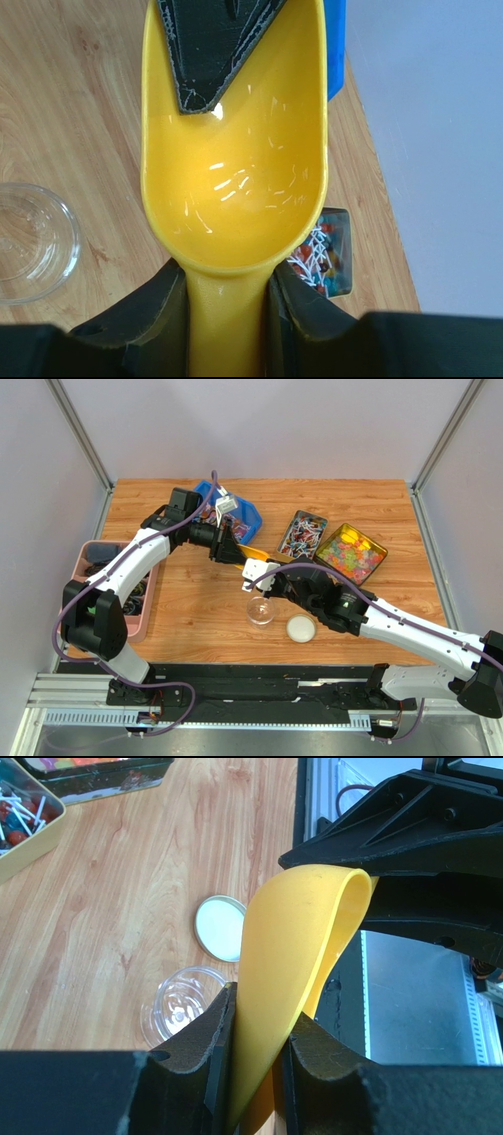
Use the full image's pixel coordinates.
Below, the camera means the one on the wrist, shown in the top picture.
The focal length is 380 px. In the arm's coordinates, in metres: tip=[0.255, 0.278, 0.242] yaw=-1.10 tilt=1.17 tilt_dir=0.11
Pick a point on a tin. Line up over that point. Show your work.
Tin: at (346, 248)
Where the gripper would land: (57, 266)
Offset right in the image: about 0.368 m
Offset up in the image: about 0.027 m
Image right, in the arm's axes = (cos(yaw), sin(yaw)) = (cos(-1.10), sin(-1.10)) = (0.454, -0.891)
Image up, in the arm's axes = (-sin(yaw), cos(yaw)) = (0.891, 0.454)
Move = offset right * image right + offset up * image up = 0.368 * (0.454, -0.891) + 0.027 * (0.891, 0.454) = (0.191, -0.316) m
New position = tip + move = (0.255, 0.278) + (0.191, -0.316) = (0.446, -0.038) m
Distance to move = sqrt(0.191^2 + (-0.316)^2) = 0.369 m
Already lined up (within 0.02 m)? 0.369 >= 0.02, so no
